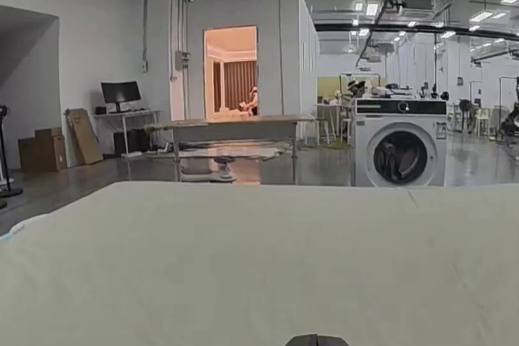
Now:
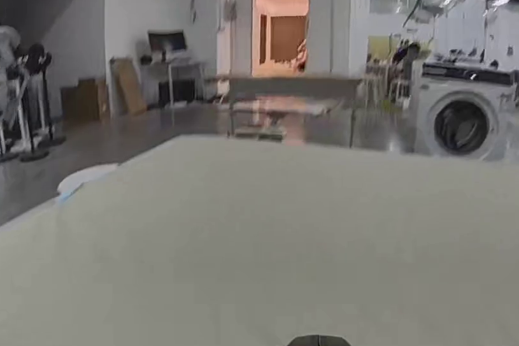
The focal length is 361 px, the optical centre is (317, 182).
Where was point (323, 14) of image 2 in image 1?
[273, 59]
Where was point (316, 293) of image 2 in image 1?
[202, 307]
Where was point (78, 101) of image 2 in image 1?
[35, 153]
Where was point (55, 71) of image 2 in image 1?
[12, 123]
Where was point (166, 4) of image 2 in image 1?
[119, 54]
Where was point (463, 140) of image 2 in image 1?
[407, 170]
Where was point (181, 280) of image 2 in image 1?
[90, 299]
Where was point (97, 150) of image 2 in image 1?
[54, 199]
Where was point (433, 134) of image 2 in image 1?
[374, 167]
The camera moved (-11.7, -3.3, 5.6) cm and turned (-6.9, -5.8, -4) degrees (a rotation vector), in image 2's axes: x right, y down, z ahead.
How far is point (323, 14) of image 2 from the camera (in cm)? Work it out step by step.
In image 1: (273, 59)
Lens distortion: too large to triangulate
Estimated depth ≈ 649.4 cm
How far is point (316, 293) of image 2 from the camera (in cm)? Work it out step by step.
In image 1: (202, 307)
Lens distortion: too large to triangulate
Estimated depth ≈ 42.9 cm
